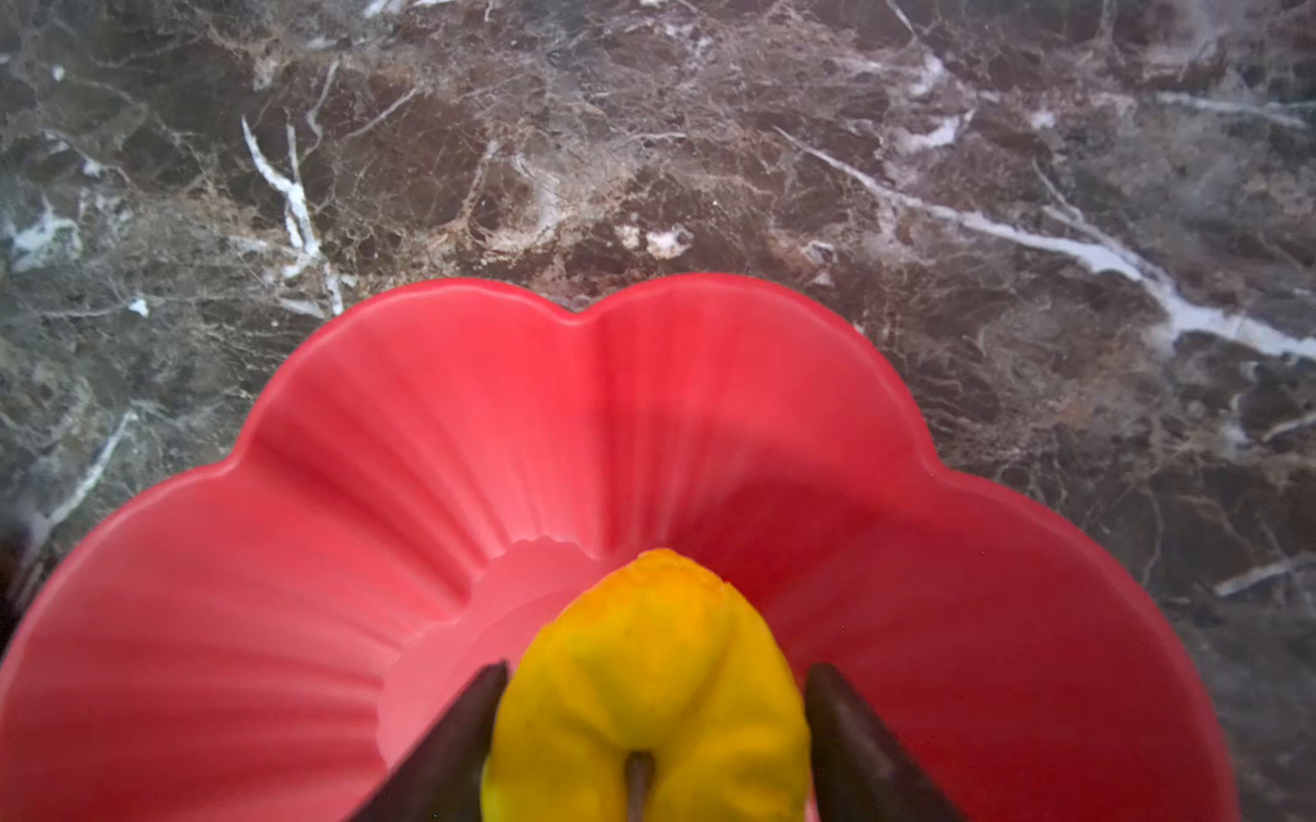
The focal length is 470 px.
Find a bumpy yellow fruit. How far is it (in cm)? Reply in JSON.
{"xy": [655, 672], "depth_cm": 7.3}
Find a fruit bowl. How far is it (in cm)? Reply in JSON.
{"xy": [486, 440], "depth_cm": 13.6}
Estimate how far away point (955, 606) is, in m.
0.107
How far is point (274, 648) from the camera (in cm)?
12.9
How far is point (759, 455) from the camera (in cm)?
12.4
